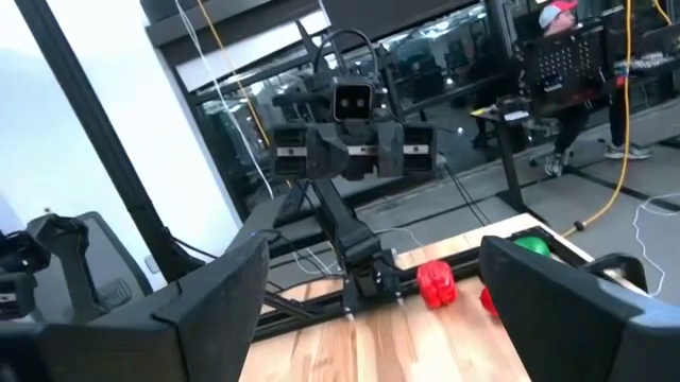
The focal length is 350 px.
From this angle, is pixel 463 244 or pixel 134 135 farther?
pixel 134 135

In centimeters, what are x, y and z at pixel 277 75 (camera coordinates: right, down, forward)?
(-70.2, -117.4, 350.2)

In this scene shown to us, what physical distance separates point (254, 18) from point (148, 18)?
3.336 ft

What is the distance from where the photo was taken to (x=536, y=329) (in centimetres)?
8.0

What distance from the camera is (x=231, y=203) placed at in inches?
147.48

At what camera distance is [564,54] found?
204.4cm

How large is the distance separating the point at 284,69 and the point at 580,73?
8.358ft

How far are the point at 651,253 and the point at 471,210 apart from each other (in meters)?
1.28

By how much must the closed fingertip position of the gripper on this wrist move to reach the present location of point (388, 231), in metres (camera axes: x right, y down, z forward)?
(0.362, 0.349, 2.976)

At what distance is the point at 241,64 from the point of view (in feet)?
11.35

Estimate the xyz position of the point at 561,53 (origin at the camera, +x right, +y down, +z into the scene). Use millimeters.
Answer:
(1287, -823, 2042)

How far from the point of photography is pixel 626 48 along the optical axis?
2.07 meters

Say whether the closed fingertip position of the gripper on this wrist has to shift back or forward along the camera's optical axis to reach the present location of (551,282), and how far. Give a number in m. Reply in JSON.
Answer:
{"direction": "back", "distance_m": 0.035}

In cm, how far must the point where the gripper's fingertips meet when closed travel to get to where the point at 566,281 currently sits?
5.2

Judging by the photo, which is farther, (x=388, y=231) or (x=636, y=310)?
(x=388, y=231)

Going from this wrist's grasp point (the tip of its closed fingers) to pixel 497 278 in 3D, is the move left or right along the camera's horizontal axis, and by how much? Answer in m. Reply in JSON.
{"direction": "right", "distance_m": 0.032}

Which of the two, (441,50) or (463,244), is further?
(441,50)

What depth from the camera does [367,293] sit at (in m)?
0.70

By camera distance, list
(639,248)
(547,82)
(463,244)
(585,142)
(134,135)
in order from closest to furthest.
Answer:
(463,244), (639,248), (547,82), (134,135), (585,142)

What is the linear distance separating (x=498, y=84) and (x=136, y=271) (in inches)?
138.10

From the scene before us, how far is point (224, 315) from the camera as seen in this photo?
0.245ft

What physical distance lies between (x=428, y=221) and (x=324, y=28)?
211.2cm

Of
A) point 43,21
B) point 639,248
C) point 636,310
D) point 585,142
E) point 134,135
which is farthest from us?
point 585,142

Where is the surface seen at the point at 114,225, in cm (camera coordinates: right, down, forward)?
(-144.9, 21.6, 212.6)

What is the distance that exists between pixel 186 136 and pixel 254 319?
369.9 centimetres

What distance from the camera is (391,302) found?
694mm

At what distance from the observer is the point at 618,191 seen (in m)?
2.41
